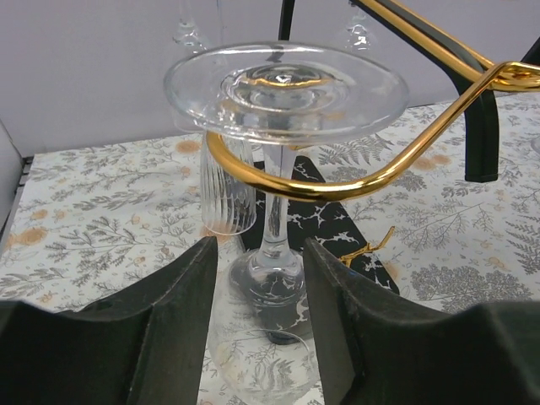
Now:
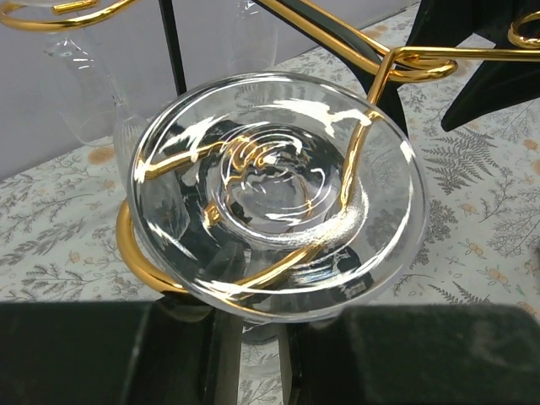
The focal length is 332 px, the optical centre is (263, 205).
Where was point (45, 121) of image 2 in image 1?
[153, 105]
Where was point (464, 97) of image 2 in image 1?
moved
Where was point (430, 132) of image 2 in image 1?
[519, 207]
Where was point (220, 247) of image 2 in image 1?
moved
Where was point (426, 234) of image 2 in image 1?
hidden
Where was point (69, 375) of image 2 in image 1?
on the gripper
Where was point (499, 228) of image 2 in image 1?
out of view
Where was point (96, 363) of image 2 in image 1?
on the gripper
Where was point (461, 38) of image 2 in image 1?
out of view
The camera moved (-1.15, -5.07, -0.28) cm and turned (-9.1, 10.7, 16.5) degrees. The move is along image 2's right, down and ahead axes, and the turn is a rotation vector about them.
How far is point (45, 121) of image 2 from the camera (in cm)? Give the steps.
Match in image 1: (153, 105)
Lens distortion: small
Corrected for the turn = (153, 105) rotated by (9.1, -10.7, -16.5) degrees = (33, 84)
Shift in y = 84 - 121 = -37 px
Pixels from centre = 84 - 205 = -121 px
Depth = (focal length * move down - pixels from centre * move ahead) / shift = (332 * (-5.07) - (-121) * (-0.28)) / (-37) = (-1683.24 - 33.88) / (-37) = -1717.12 / (-37) = 46.4 cm
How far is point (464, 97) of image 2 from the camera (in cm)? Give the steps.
Match in image 1: it moved, so can't triangulate
Depth by eye ≈ 23.2 cm
